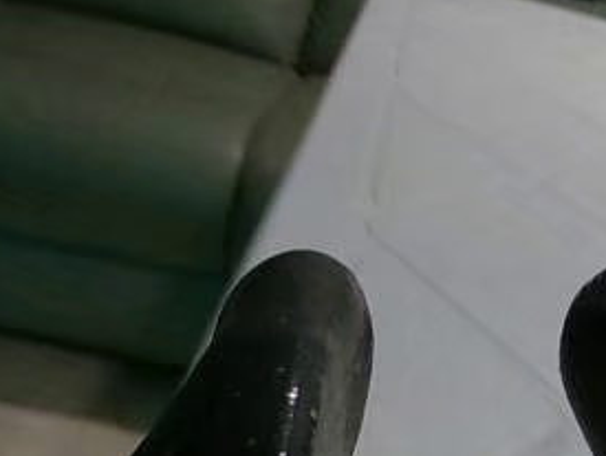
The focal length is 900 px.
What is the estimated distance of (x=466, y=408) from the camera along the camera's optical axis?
0.740 ft

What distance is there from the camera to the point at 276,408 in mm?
68

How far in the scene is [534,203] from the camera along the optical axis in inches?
14.08

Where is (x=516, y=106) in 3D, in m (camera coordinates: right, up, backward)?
(0.117, 0.066, -0.479)

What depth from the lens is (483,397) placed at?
23.1cm

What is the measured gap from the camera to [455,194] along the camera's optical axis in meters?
0.35

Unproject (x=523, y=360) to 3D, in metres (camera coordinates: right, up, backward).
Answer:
(0.063, -0.038, -0.251)

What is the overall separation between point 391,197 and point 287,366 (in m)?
0.27

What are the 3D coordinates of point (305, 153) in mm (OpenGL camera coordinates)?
(2, 30, -358)

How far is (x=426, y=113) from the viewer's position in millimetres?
437

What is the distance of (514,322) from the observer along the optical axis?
269mm

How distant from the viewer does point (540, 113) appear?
48.1 cm

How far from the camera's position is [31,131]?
1.05m
